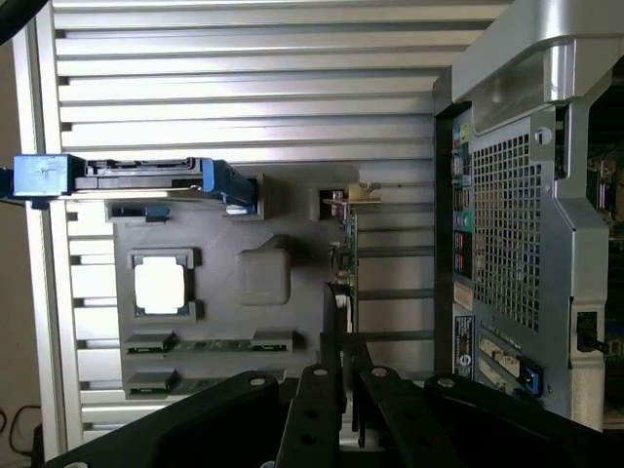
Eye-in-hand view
[request] From where this photo was taken, how far away is the spot at column 137, row 305? Measure in millimetres. Return JSON.
[reply] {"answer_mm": 332}
[request] How far off is the spot at column 166, row 138 from whoever took this picture? Measure in millimetres. Return JSON.
[reply] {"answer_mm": 343}
[request] Calculate the distance from the spot at column 310, row 260 to the spot at column 482, row 97. Measure in millimetres. Return JSON.
[reply] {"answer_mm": 188}
[request] Can you tell how far the spot at column 482, row 97 is from the camera? Measure in millimetres. Return JSON.
[reply] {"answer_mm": 279}
[request] ok so the spot at column 78, row 188 and the spot at column 310, row 260, which one is further away from the camera in this shot
Return JSON.
[reply] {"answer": "spot at column 310, row 260"}
[request] At what distance from the camera does the spot at column 268, row 189 appear? Measure in millimetres. Return JSON.
[reply] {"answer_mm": 328}
[request] What's the distance between the spot at column 78, row 188 and the spot at column 137, row 305? Measure in millimetres. Return JSON.
[reply] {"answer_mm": 171}
